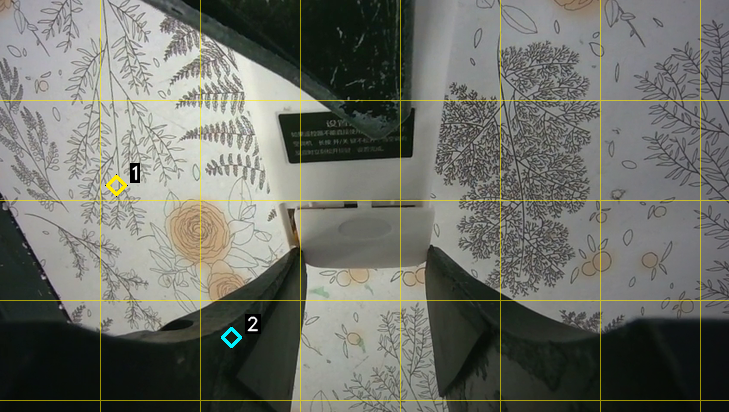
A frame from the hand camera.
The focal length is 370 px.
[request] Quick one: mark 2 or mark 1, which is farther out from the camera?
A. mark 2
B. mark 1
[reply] B
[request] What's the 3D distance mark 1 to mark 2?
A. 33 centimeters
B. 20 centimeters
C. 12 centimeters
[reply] B
